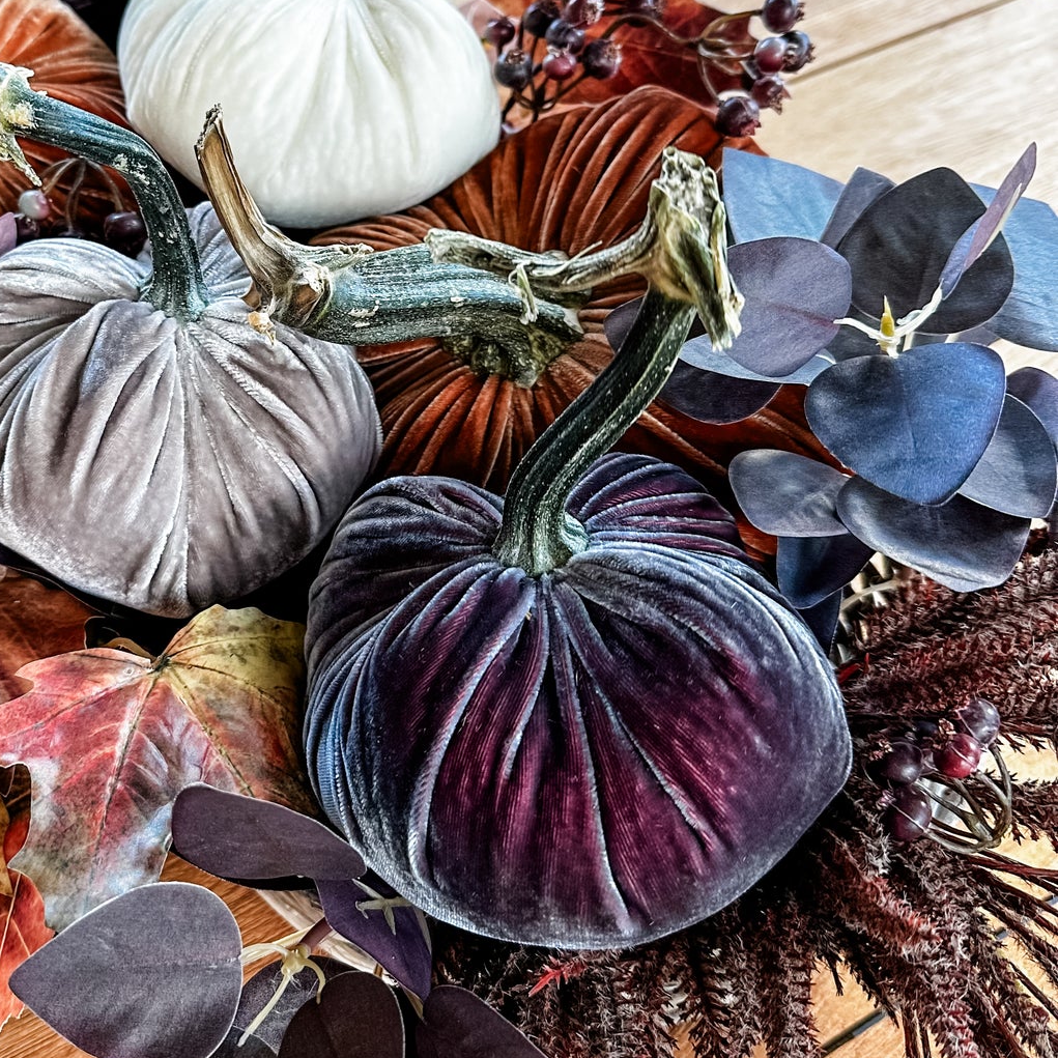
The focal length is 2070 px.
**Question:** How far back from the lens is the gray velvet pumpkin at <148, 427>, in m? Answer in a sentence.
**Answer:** The distance from the camera to the gray velvet pumpkin at <148, 427> is 0.489 m.

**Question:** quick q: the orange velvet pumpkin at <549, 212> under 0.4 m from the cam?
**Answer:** No.

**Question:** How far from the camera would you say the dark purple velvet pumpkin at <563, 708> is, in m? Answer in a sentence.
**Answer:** The z-distance from the camera to the dark purple velvet pumpkin at <563, 708> is 0.444 m.

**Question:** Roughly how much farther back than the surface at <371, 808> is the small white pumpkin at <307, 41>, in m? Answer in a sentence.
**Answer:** The small white pumpkin at <307, 41> is farther from the camera than the surface at <371, 808> by 0.093 m.

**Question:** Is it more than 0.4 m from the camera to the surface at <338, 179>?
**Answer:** Yes.

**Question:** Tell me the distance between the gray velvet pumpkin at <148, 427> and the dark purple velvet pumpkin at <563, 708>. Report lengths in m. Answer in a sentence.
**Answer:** The estimated distance from the dark purple velvet pumpkin at <563, 708> to the gray velvet pumpkin at <148, 427> is 0.119 m.

